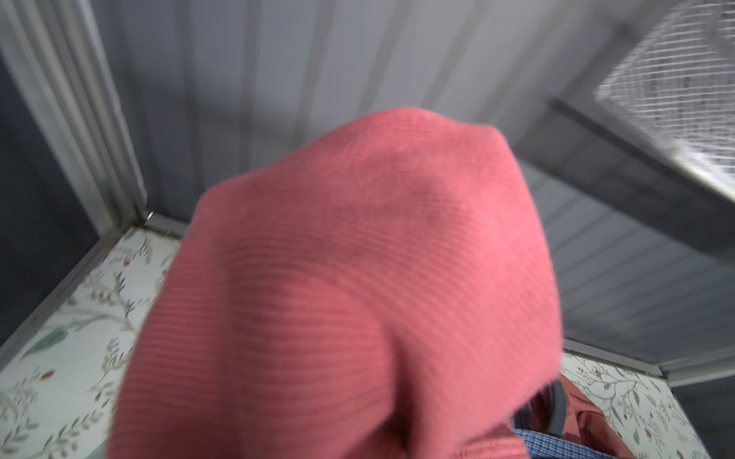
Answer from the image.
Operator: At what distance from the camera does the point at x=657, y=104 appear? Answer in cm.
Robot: 19.6
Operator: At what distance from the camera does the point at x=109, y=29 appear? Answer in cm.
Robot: 22.9
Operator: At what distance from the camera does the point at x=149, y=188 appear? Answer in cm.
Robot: 36.2
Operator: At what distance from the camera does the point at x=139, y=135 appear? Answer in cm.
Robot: 30.4
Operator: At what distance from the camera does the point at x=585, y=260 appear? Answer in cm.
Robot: 40.1
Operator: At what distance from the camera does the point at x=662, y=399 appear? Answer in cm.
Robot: 56.0
